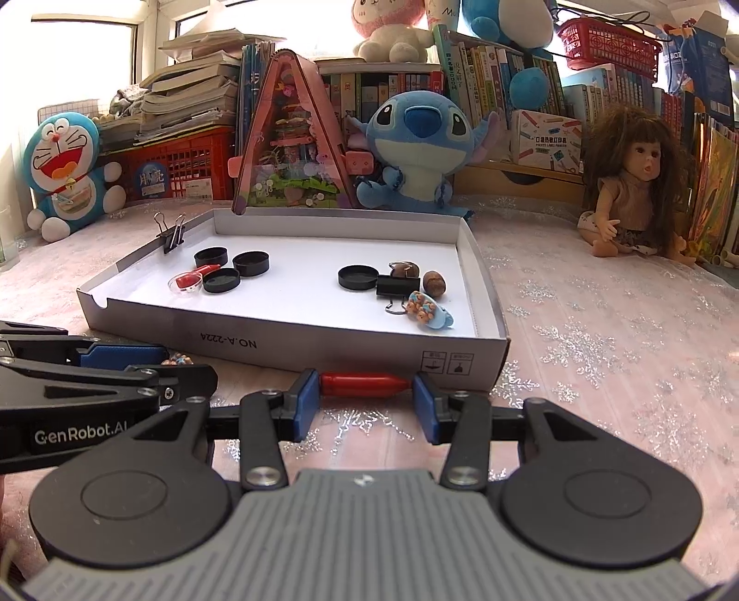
camera range to the surface at <278, 200> ... 47.7 cm.
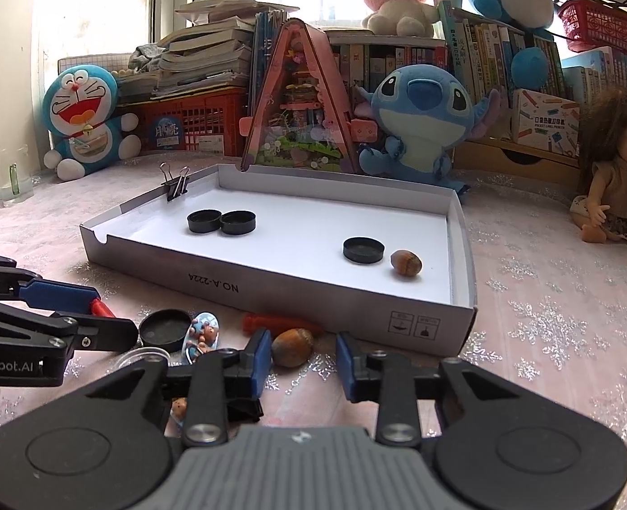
camera range to the surface at <532, 302> ... 21.7 cm.
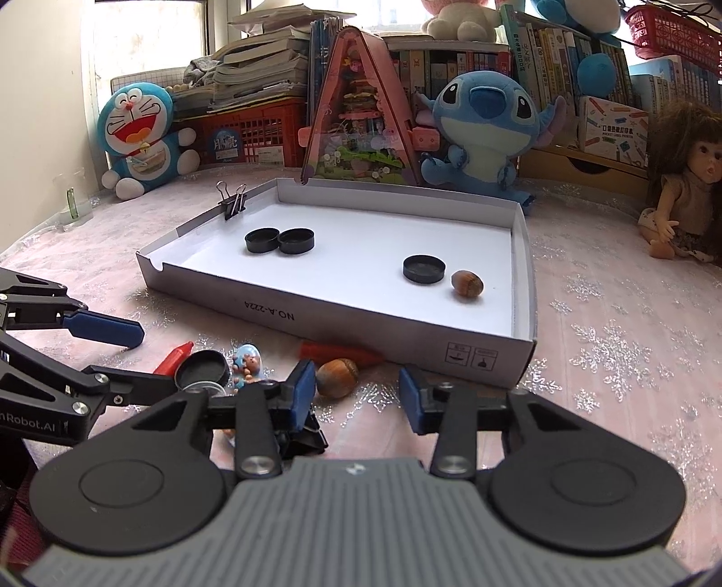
camera range to the surface at <143, 211> ... 46.4 cm.
